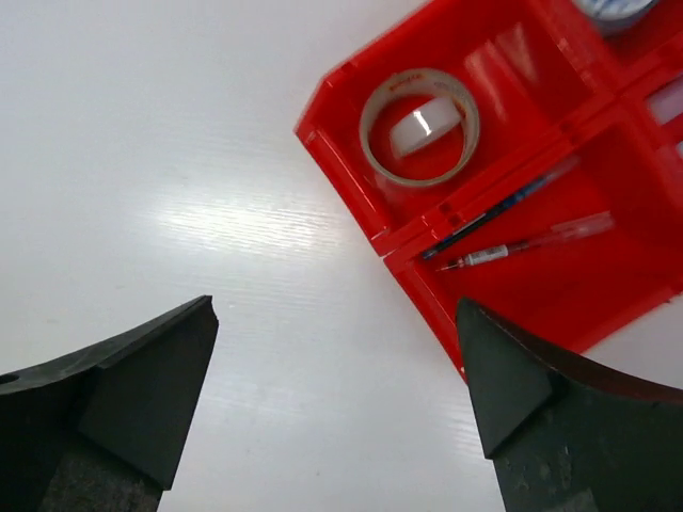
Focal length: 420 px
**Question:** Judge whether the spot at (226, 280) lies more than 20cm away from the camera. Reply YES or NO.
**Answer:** YES

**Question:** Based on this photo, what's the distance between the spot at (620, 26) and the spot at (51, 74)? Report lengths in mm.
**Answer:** 458mm

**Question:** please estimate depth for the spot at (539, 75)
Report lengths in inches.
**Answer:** 12in

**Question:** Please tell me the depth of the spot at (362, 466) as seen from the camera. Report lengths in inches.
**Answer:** 14in

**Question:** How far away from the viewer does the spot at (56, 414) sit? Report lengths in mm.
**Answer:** 70mm

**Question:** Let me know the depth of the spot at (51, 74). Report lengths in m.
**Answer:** 0.38m

